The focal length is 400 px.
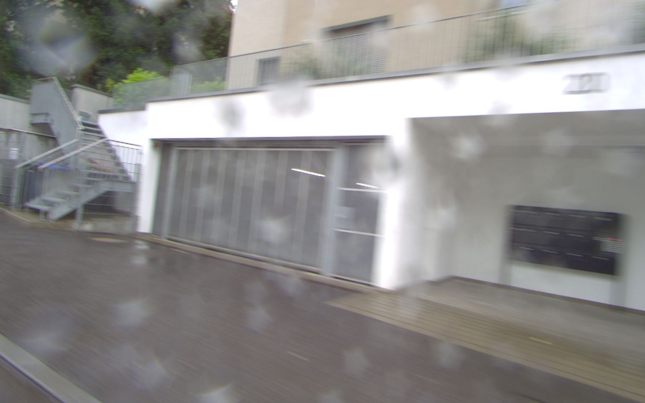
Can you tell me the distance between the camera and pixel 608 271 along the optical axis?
6.33 m

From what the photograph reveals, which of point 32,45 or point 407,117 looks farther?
point 32,45

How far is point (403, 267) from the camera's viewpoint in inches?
247

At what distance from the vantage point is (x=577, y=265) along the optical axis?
6603 millimetres

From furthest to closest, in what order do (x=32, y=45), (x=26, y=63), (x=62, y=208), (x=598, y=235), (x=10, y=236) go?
(x=32, y=45) → (x=26, y=63) → (x=62, y=208) → (x=10, y=236) → (x=598, y=235)

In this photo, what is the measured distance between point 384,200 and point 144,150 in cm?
684

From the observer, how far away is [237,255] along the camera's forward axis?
8415 millimetres

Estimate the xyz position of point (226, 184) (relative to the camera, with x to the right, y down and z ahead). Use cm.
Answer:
(-205, -35, 871)

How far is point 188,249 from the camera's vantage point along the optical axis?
8780mm

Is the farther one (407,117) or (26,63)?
(26,63)

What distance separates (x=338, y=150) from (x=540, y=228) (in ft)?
12.7

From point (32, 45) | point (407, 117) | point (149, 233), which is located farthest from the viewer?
point (32, 45)

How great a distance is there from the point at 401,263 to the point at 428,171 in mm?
1717

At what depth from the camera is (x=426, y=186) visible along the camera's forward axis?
6.78 m

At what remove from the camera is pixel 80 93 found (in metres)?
13.5

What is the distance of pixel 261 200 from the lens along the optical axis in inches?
318

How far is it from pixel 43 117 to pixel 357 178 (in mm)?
10380

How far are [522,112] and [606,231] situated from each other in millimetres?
2990

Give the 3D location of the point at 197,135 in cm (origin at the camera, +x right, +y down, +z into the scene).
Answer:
(-278, -142, 902)

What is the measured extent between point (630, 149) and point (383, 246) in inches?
150

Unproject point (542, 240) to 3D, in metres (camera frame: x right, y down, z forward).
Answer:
(3.94, 0.68, 6.96)

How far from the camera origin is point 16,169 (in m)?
11.7

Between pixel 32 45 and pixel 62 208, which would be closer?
pixel 62 208
